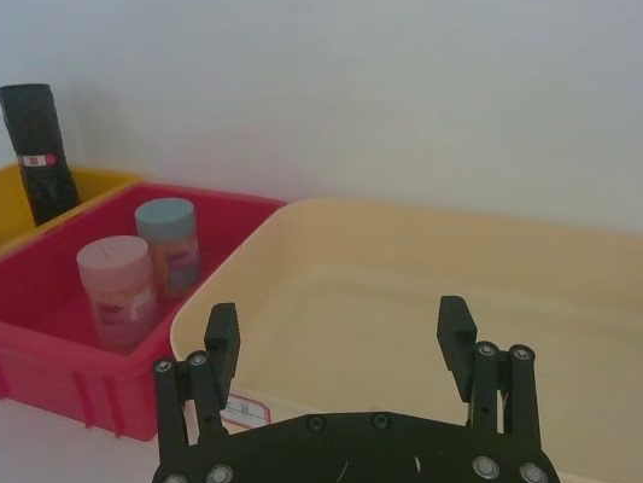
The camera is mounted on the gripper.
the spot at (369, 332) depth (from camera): 39 cm
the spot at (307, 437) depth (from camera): 11 cm
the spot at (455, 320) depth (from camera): 16 cm
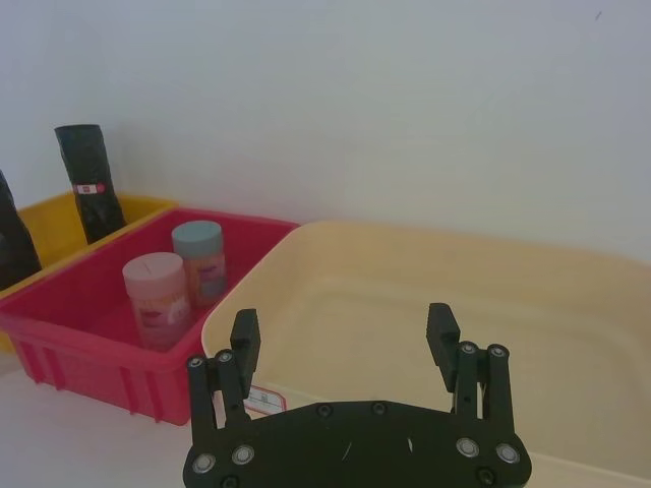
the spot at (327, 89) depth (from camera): 41 cm
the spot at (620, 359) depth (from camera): 35 cm
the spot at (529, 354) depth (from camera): 35 cm
